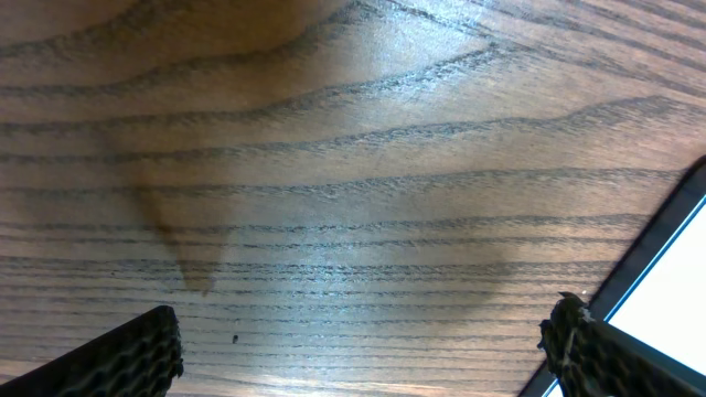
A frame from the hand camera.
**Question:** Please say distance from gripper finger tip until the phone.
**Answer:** Distance from the claw tips to the phone is estimated at 10.8 centimetres.

